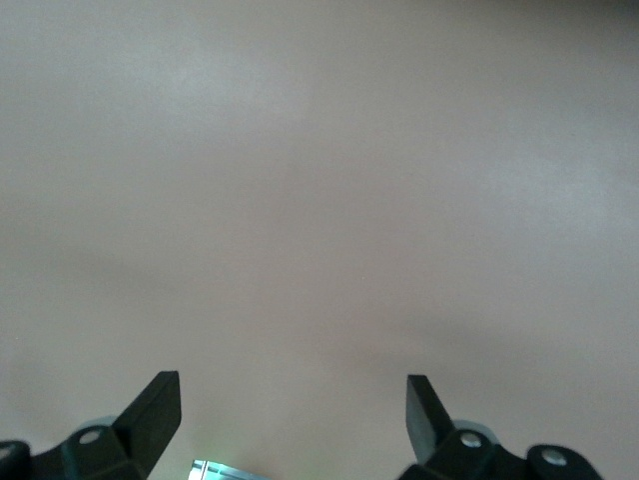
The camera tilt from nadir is 9 degrees.
